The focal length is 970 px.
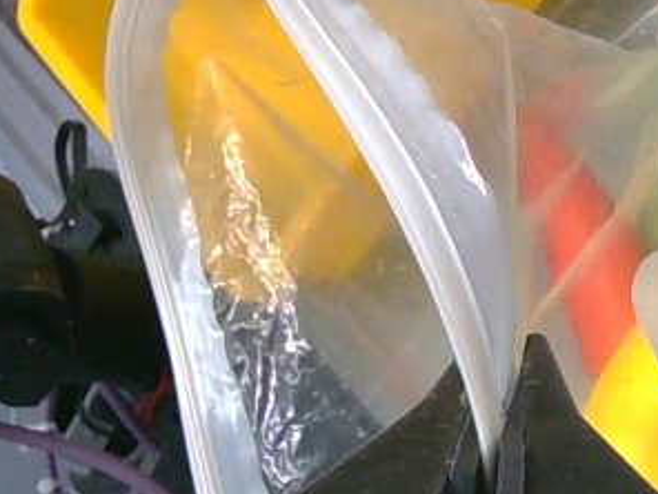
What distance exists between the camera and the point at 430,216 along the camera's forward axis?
0.121 metres

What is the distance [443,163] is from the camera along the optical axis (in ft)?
0.412

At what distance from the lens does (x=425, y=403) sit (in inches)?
4.32

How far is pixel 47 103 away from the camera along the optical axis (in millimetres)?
625

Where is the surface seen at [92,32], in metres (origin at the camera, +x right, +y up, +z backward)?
(-0.121, 0.114, -0.547)

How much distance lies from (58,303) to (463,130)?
32.4 cm

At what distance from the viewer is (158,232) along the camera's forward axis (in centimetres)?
21.2

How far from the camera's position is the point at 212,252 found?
204mm

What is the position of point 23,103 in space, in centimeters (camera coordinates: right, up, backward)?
(-18.1, 8.8, -64.0)

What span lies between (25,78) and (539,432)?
595mm

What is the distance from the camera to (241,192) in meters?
0.201

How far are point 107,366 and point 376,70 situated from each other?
1.209 feet

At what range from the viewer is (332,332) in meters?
0.189

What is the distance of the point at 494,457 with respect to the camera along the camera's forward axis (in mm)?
94

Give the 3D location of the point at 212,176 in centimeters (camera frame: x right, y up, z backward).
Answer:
(-2.2, 1.4, -20.5)
